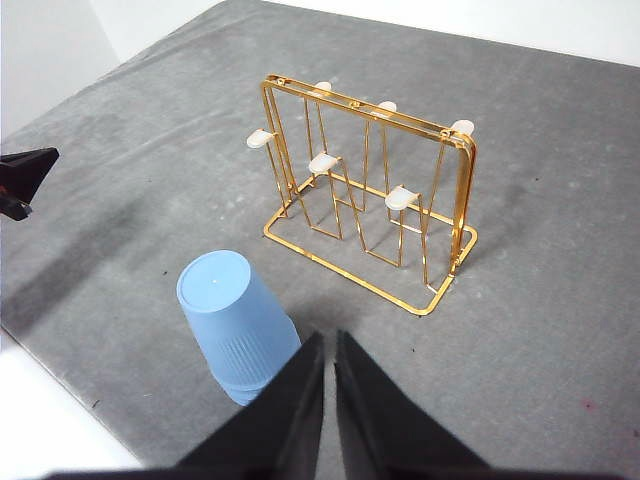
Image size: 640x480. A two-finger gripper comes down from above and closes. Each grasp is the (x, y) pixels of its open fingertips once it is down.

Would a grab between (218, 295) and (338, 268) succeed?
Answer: No

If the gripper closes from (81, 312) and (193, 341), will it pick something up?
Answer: No

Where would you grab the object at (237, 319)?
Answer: [[183, 364], [271, 259]]

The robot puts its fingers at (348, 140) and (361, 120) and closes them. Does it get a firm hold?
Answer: Yes

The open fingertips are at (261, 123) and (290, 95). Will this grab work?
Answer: No

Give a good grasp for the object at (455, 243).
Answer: [[358, 142], [376, 124]]

